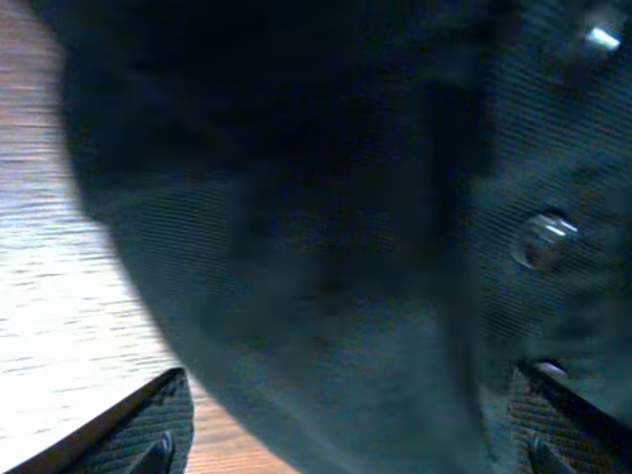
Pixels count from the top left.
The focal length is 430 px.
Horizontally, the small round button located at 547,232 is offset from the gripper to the right.
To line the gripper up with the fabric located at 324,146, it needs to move 0.6cm left.
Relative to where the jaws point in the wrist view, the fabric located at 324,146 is 4.9cm up.
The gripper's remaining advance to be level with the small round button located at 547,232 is 2.5cm.
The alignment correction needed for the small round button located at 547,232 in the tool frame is 4.9cm right and 2.7cm up.
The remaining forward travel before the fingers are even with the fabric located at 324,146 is 2.4cm.
